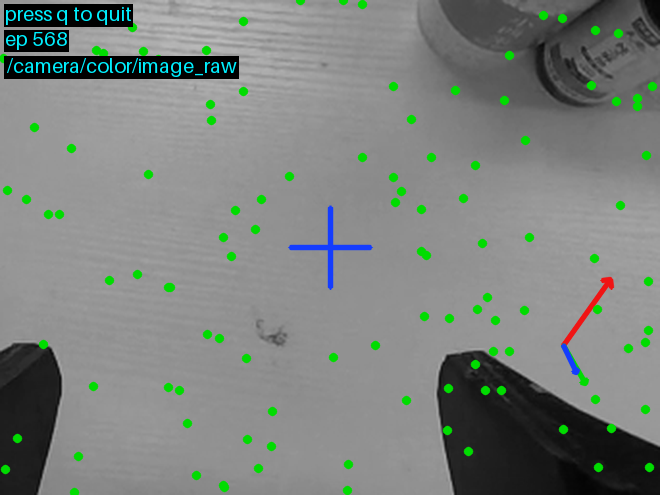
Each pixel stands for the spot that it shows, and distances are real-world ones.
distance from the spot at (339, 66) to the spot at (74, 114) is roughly 4.9 in
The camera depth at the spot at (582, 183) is 14.3 in.
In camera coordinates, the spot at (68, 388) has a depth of 13.5 in.
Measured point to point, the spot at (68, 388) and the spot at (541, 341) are 8.8 in apart.
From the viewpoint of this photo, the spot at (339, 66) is 13.9 in away.
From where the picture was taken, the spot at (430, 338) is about 14.0 in away.
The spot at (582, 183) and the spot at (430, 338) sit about 4.0 in from each other.
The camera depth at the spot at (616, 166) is 14.3 in.
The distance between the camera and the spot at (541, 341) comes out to 14.2 in.
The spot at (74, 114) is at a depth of 13.5 in.
